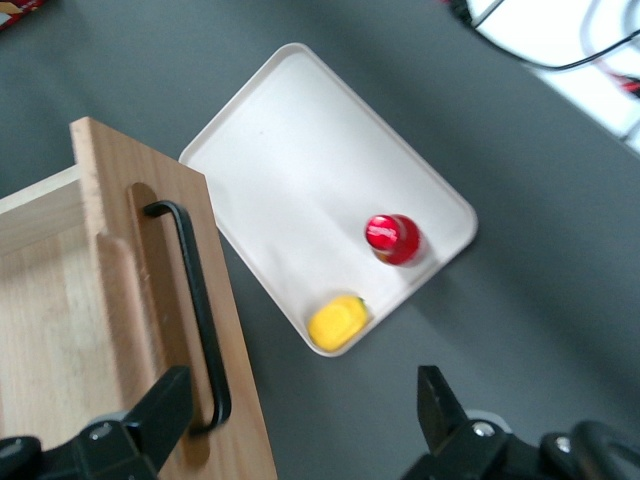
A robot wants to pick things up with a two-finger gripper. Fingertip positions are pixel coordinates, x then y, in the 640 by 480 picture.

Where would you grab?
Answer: [[354, 236], [428, 235]]

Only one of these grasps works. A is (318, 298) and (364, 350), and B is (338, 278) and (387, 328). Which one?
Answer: A

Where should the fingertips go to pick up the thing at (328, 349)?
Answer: [[319, 300], [360, 350]]

